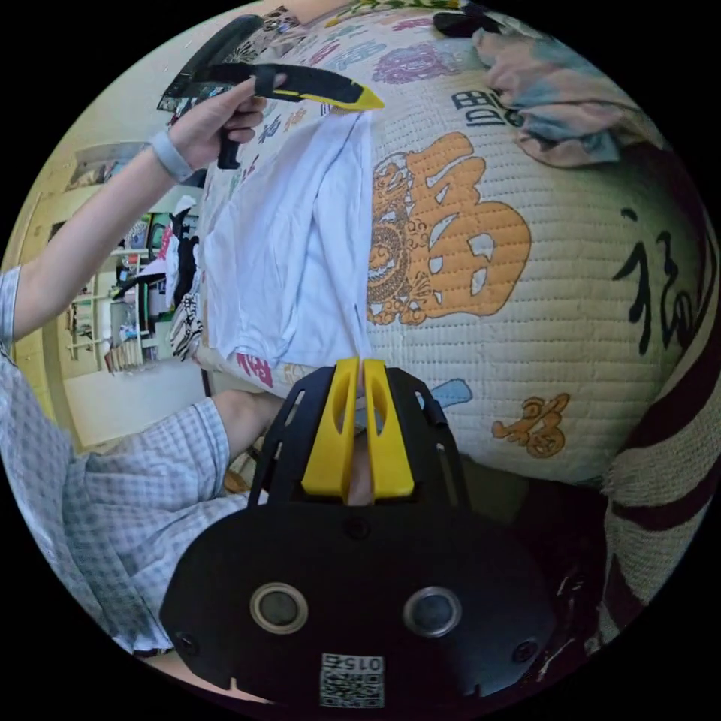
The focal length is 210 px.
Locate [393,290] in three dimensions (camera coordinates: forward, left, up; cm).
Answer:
(15.0, -2.4, 5.9)

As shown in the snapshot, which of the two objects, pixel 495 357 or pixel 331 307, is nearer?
pixel 495 357

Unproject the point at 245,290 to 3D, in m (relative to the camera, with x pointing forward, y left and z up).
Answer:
(0.297, 0.189, 0.127)

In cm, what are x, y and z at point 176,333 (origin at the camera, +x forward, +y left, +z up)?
(58.7, 67.5, 12.7)

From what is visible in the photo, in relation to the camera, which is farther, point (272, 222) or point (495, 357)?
point (272, 222)

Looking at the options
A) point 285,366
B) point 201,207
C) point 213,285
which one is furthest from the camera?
point 201,207

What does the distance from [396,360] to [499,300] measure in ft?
0.274

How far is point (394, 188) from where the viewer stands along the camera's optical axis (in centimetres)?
12.9

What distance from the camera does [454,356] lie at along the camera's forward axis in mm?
130

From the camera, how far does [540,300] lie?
0.092 m

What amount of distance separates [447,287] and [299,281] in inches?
5.98

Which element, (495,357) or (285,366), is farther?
(285,366)

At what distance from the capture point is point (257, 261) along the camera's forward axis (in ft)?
0.848

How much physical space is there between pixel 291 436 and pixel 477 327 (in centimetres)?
11.9

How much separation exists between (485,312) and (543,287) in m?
0.040

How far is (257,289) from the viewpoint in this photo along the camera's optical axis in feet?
0.874

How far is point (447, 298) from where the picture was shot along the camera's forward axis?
127 millimetres

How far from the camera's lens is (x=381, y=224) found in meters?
0.144

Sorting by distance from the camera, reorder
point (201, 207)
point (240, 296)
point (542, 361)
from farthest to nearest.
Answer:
point (201, 207) → point (240, 296) → point (542, 361)

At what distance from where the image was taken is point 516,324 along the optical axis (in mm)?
103

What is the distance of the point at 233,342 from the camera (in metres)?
0.352

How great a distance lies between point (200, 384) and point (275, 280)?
2.876m

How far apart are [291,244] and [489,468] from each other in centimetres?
28.4
